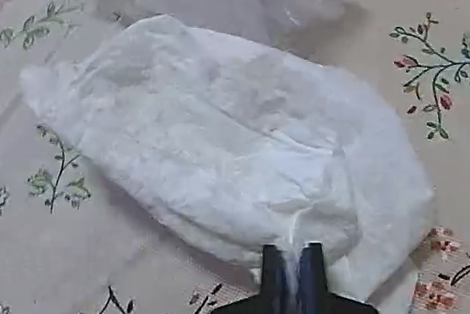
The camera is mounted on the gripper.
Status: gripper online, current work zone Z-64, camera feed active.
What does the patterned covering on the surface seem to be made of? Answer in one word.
Fabric
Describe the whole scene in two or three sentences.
A crumpled, thin white item lies on a pale covering decorated with flowers and leafy sprigs. Dark gripper fingers reach in from the bottom edge, at the near side of the white item. Another pale, partly see-through item is partly visible at the top.
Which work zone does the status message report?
Zone Z-64
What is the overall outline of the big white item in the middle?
Roughly oval, with irregular edges
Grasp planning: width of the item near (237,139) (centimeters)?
Side to side, the width of the item near (237,139) is about 6.4 centimeters.
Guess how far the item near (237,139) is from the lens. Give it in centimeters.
From the look of it, the item near (237,139) is 15.0 centimeters from the camera.
